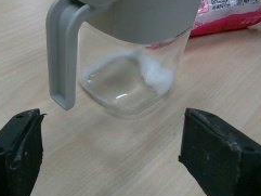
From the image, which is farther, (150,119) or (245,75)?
(245,75)

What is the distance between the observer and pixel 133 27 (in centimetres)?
14.0

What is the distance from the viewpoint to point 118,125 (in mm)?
189

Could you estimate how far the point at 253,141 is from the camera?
77 mm

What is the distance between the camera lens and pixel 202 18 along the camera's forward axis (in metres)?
0.273

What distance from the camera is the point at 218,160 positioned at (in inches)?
3.17

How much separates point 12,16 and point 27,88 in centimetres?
14.6

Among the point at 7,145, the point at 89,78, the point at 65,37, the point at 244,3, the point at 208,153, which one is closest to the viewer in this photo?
the point at 7,145

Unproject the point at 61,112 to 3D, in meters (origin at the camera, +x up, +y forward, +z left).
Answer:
(-0.012, 0.189, 0.058)

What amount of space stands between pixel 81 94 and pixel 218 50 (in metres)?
0.174

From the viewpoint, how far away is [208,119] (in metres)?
0.093

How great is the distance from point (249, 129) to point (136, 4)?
0.142 metres

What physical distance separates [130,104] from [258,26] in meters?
0.250

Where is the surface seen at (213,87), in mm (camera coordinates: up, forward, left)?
(10, 241, -78)

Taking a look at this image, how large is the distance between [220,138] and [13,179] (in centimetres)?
6.5

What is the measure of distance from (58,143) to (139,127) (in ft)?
0.213

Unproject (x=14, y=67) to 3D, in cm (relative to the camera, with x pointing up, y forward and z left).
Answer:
(3.1, 22.1, 11.5)

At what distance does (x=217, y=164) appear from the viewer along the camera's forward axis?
81 mm

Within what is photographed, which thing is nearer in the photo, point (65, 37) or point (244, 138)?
point (244, 138)

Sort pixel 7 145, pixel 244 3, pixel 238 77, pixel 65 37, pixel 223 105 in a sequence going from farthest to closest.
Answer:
pixel 244 3 → pixel 238 77 → pixel 223 105 → pixel 65 37 → pixel 7 145

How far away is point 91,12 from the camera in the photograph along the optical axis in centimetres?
12.8

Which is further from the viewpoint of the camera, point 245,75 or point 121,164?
point 245,75

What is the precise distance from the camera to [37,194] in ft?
0.453
